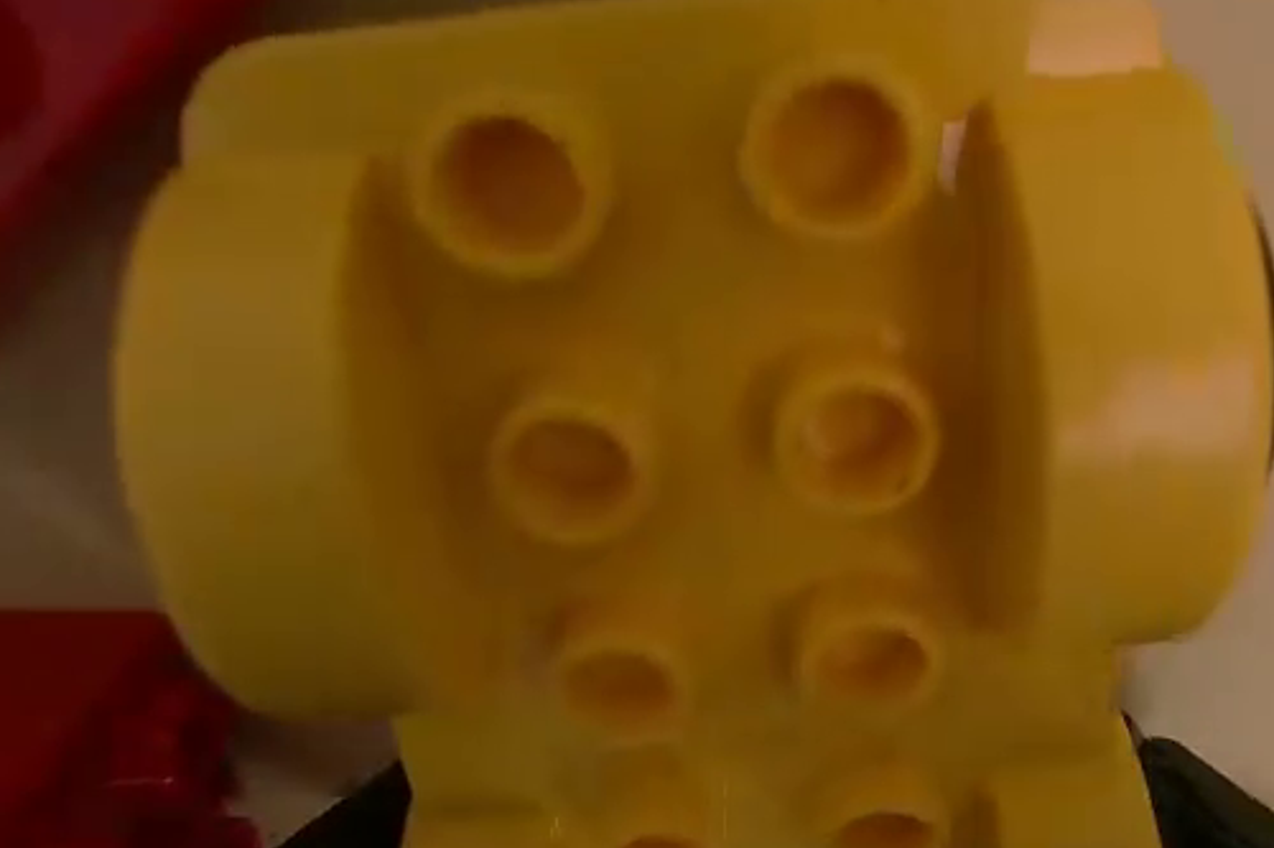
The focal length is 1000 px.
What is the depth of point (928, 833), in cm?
7.0
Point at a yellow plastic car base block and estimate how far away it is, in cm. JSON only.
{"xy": [653, 429], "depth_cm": 5.7}
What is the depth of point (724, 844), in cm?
7.2
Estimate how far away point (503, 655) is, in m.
0.063
